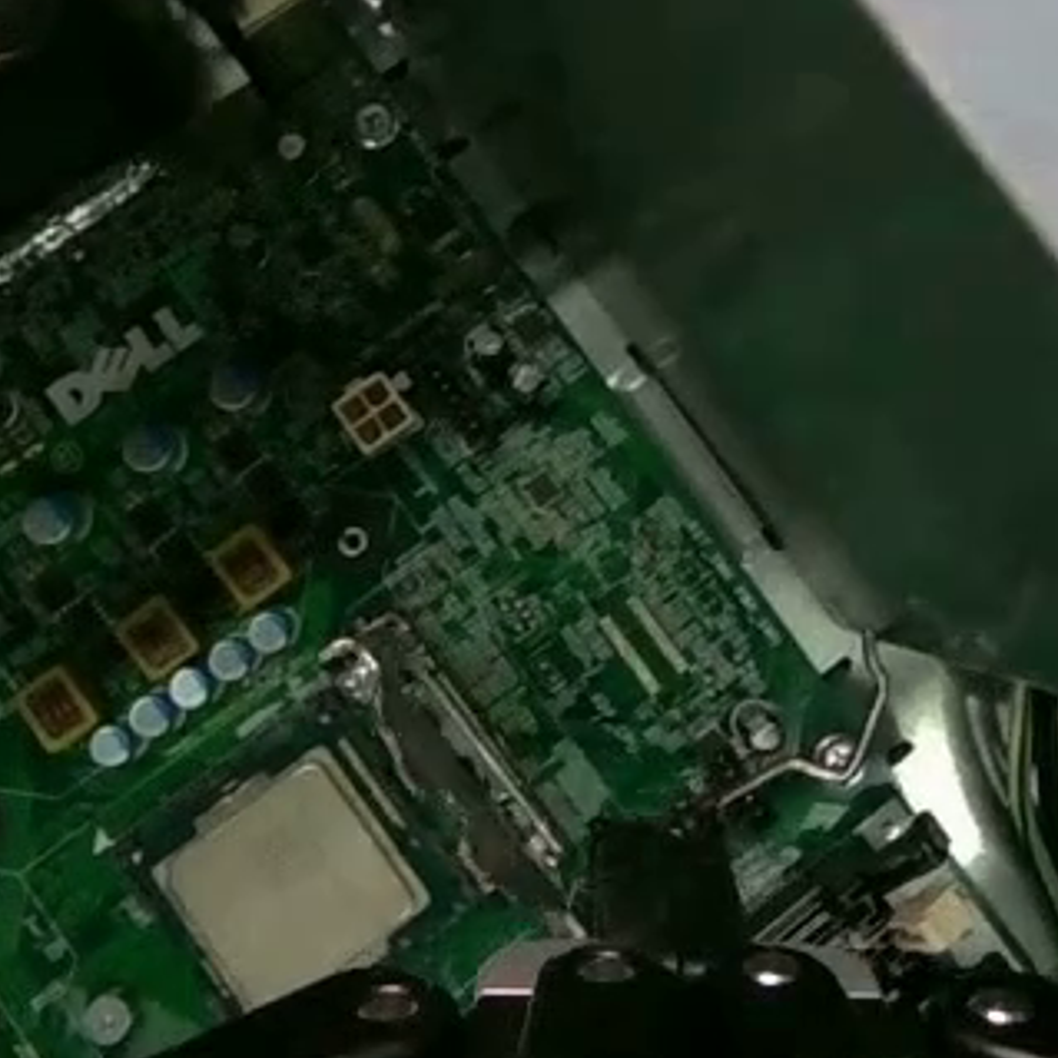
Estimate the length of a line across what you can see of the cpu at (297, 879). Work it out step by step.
Actual size ≈ 3.3 cm
Endpoints: (200, 947), (380, 823)
Size in pixels = √((380 − 200)² + (947 − 823)²) = 219 px
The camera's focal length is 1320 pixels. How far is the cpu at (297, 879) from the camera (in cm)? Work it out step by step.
Distance from the camera = focal length × actual size / size in pixels = 1320 × 3.3 / 219 = 19.9 cm
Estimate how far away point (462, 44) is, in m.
0.199
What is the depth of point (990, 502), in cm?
12.4
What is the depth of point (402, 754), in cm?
21.1
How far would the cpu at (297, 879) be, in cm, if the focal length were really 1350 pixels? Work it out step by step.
Distance from the camera = focal length × actual size / size in pixels = 1350 × 3.3 / 219 = 20.3 cm
